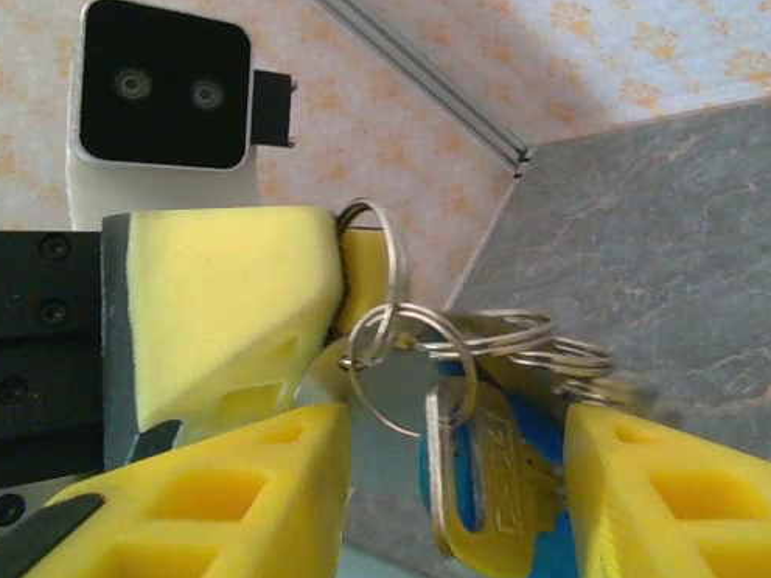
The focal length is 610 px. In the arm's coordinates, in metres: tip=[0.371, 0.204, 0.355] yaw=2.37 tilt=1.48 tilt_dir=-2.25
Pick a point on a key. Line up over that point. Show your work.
Key: at (493, 535)
Spot straight below the gripper: (471, 438)
Error right in the image ≈ -0.002 m
Error up in the image ≈ -0.012 m
Image right, in the arm's axes = (cos(yaw), sin(yaw)) = (cos(2.37), sin(2.37)) = (-0.717, 0.697)
Image up, in the arm's axes = (-sin(yaw), cos(yaw)) = (-0.697, -0.717)
Move = error right · image right + error up · image up = -0.002 · (-0.717, 0.697) + (-0.012) · (-0.697, -0.717) = (0.010, 0.007) m
Goal = tip + move = (0.371, 0.204) + (0.010, 0.007) = (0.381, 0.211) m
Distance to move = √(0.010² + 0.007²) = 0.012 m
Lined up before the move (within 0.02 m)? 0.012 < 0.02, so yes
